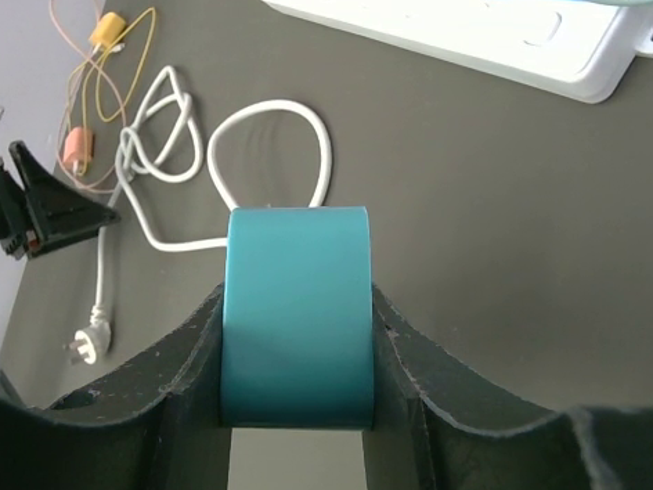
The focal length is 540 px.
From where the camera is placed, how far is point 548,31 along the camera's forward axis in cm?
23.6

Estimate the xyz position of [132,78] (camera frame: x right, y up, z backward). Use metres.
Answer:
(-0.248, 0.213, -0.676)

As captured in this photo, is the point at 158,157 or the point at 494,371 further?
the point at 158,157

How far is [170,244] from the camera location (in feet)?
1.56

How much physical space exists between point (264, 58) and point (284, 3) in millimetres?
62

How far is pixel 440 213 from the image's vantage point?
0.29m

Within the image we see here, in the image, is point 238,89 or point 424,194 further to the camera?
point 238,89

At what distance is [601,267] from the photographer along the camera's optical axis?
0.749 feet

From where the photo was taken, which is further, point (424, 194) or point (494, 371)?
point (424, 194)

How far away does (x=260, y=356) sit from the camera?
0.11m

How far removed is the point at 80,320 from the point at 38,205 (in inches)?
6.57

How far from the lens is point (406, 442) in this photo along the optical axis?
83mm

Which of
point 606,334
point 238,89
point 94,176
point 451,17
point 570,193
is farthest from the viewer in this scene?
point 94,176

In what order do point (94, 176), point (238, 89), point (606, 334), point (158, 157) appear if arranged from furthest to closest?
point (94, 176) > point (158, 157) > point (238, 89) > point (606, 334)

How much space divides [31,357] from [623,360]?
717mm

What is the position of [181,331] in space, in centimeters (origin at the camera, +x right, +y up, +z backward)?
(-2.9, -1.7, -10.8)

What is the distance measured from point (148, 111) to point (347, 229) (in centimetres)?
53.5

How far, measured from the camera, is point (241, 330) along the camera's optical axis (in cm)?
11.5

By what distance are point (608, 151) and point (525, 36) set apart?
0.209 ft

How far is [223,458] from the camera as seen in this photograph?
117mm

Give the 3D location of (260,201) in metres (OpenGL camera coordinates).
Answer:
(-0.050, 0.033, -0.413)

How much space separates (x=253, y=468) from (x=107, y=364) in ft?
0.83

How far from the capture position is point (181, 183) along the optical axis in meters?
0.51
